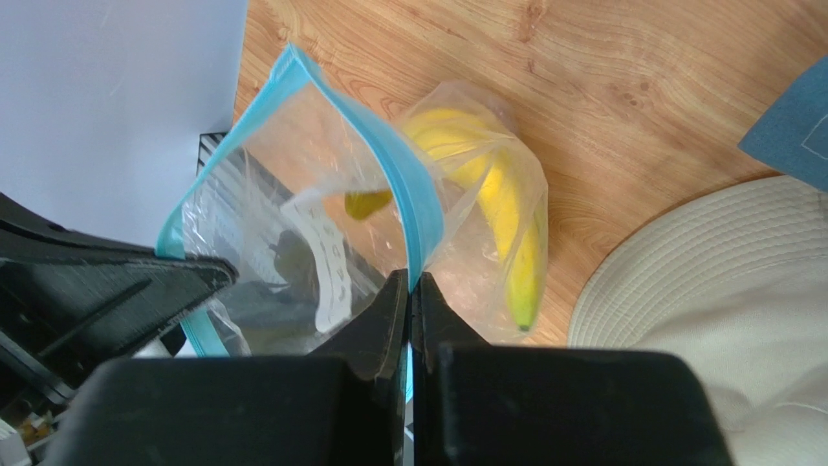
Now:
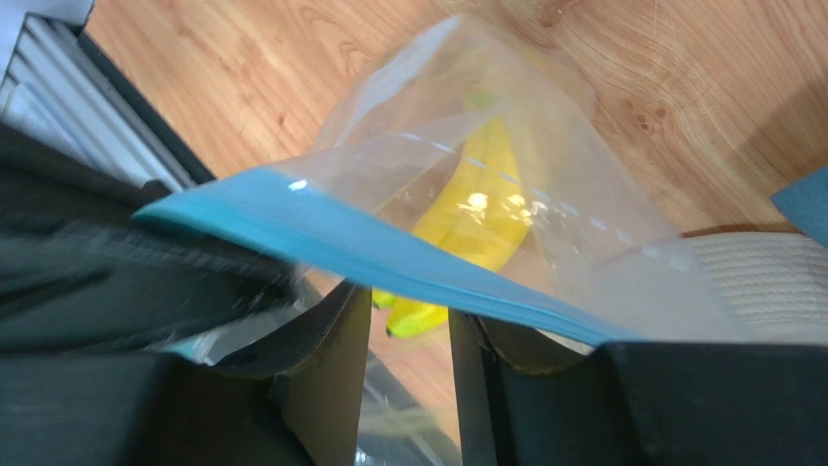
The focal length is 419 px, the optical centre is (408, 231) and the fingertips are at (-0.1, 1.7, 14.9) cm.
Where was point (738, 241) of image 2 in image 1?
[750, 190]
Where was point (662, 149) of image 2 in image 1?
[656, 118]
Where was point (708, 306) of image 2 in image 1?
[725, 260]
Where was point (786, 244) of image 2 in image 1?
[797, 185]
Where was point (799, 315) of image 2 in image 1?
[800, 255]
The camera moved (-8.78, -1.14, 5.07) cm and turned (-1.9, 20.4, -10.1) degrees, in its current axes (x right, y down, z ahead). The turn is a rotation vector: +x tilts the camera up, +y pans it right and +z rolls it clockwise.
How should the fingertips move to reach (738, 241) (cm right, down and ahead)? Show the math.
Same point in image 1: (750, 190)
Lens distortion: small
Corrected for the turn = (750, 190) rotated by (1.9, -20.4, 10.1) degrees = (554, 223)
Shift in x = 554 − 738 = -184 px
Pixels from centre = 554 − 408 = 146 px
Depth = (focal length × move right − pixels from centre × move ahead) ÷ shift = (419 × (-8.78) − 146 × 5.07) ÷ (-184) = (-3678.82 − 740.22) ÷ (-184) = -4419.04 ÷ (-184) = 24.0 cm
Right of the camera ≈ 19.2 cm
Down from the camera ≈ 0.5 cm
From the fingertips = (right, down, depth) − fingertips = (19.2, 0.5, 24.0) − (-0.1, 1.7, 14.9) = (19.3, -1.2, 9.1) cm
If I closed now, would that point be between the fingertips? no
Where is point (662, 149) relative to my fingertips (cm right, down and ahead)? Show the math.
Same point in image 1: (656, 118)
Lens distortion: small
Corrected for the turn = (656, 118) rotated by (1.9, -20.4, 10.1) degrees = (500, 147)
Shift in x = 500 − 662 = -162 px
Pixels from centre = 500 − 408 = 92 px
Depth = (focal length × move right − pixels from centre × move ahead) ÷ shift = (419 × (-8.78) − 92 × 5.07) ÷ (-162) = (-3678.82 − 466.44) ÷ (-162) = -4145.26 ÷ (-162) = 25.6 cm
Right of the camera ≈ 15.7 cm
Down from the camera ≈ -5.1 cm
From the fingertips = (right, down, depth) − fingertips = (15.7, -5.1, 25.6) − (-0.1, 1.7, 14.9) = (15.8, -6.8, 10.7) cm
If I closed now, would that point be between the fingertips? no
